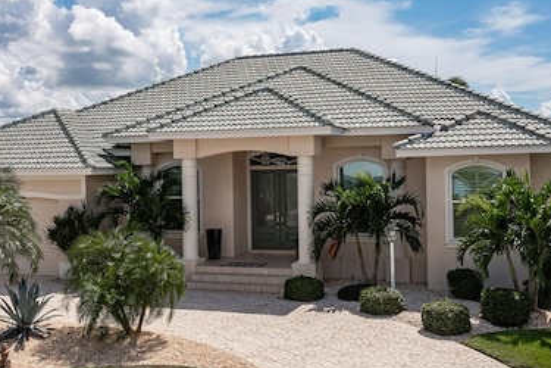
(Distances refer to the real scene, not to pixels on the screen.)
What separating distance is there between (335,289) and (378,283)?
1.15 metres

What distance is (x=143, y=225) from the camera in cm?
1824

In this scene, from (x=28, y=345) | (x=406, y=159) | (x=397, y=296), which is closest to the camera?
(x=28, y=345)

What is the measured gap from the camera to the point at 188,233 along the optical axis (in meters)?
18.0

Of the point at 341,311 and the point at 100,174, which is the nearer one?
the point at 341,311

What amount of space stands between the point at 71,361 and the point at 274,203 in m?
10.3

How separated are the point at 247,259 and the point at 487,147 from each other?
745cm

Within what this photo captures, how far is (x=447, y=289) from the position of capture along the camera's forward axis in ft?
53.8

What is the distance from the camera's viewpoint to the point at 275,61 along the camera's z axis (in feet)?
84.4

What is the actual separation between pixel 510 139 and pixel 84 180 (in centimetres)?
1191

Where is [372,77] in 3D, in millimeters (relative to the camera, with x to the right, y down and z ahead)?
(3238, -3570, 21941)

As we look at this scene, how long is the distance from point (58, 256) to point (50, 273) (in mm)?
637

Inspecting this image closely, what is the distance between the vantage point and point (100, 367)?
10589mm

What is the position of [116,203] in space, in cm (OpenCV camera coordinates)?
(-484, 60, 1982)

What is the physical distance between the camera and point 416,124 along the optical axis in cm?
1682

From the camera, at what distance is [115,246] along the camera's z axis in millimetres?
11937

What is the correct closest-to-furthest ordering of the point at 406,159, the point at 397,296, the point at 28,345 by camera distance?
the point at 28,345 → the point at 397,296 → the point at 406,159

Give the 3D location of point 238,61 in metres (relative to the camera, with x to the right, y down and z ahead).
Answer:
(-1.51, -5.01, 26.56)

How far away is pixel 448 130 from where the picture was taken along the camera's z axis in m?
16.8

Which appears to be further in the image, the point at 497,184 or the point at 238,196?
the point at 238,196

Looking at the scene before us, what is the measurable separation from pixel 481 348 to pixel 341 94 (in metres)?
9.83

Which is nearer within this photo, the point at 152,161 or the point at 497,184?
the point at 497,184

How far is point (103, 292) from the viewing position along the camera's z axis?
37.0ft
